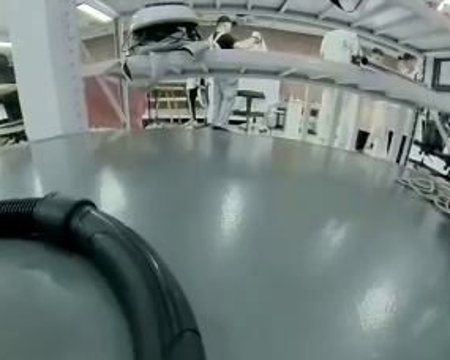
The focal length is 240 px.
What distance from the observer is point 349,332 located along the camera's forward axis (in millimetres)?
148

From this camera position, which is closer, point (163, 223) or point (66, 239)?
point (66, 239)

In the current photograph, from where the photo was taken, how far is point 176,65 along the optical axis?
40.66 inches

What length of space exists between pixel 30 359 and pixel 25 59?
1.277 metres

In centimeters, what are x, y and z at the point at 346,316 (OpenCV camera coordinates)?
(9.9, 9.3, 16.3)

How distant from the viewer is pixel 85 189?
0.345 metres

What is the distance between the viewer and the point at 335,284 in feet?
0.648

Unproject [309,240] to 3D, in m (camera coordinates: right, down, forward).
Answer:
(0.095, 0.061, 0.266)

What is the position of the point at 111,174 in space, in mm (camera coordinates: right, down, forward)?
(-206, -20, 421)

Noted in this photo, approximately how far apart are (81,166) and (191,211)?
328 millimetres

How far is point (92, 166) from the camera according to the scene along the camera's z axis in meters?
0.470

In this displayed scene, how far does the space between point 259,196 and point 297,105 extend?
6425 millimetres

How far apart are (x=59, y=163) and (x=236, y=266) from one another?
1.703 feet

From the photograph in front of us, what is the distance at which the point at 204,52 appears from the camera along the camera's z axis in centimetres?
98.0

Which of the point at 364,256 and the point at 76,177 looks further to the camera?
the point at 76,177

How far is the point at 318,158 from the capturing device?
2.459ft

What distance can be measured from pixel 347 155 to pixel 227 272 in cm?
88.0

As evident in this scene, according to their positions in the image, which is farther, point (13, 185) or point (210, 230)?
point (13, 185)

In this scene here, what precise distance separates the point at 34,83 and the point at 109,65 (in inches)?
13.88

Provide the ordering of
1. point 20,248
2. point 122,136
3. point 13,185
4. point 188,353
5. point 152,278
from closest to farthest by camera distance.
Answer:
1. point 188,353
2. point 152,278
3. point 20,248
4. point 13,185
5. point 122,136

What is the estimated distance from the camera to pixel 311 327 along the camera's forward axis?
0.147 meters

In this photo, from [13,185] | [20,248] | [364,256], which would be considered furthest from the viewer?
[13,185]

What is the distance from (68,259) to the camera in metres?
0.165
